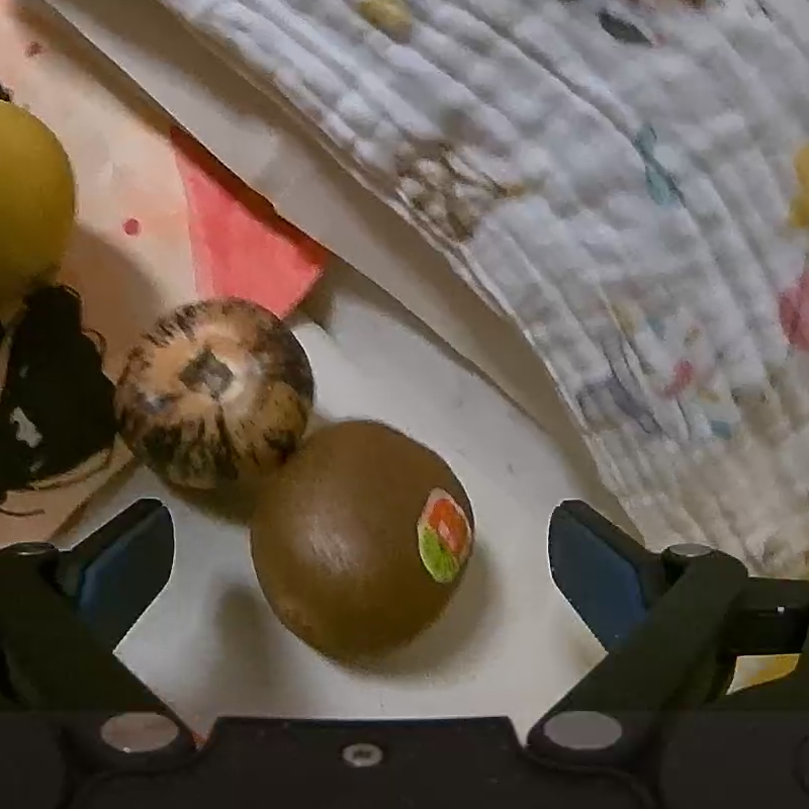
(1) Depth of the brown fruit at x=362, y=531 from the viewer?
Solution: 6.8 in
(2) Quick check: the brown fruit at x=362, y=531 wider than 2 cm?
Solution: yep
